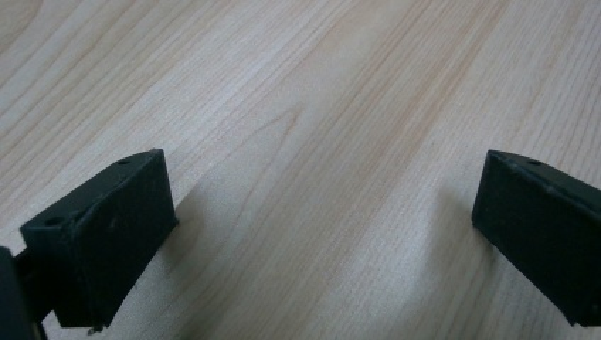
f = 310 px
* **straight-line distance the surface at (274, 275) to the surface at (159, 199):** 0.038 m
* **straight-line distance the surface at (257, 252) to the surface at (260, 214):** 0.012 m
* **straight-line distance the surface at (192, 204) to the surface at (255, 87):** 0.048 m
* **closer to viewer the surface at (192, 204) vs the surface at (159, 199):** The surface at (159, 199)
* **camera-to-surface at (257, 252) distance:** 0.090 m
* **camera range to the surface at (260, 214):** 0.095 m
